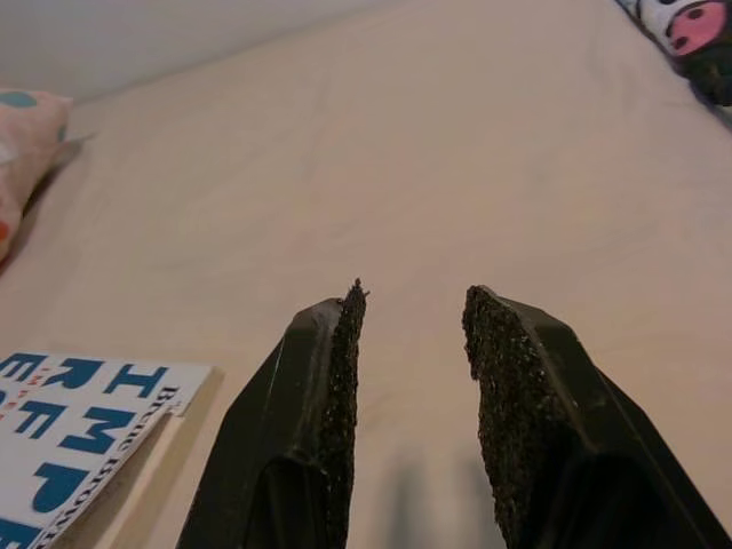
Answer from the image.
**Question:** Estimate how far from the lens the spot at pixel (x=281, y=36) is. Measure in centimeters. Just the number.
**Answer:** 80.9

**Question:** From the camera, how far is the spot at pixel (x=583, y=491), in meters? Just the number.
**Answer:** 0.061

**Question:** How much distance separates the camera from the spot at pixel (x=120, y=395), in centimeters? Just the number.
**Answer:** 29.5

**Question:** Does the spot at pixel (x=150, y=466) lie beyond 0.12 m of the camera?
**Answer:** yep

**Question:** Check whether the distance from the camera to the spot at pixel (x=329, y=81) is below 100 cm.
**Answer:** yep

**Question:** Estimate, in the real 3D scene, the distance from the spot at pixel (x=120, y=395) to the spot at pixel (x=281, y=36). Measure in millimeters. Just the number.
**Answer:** 708

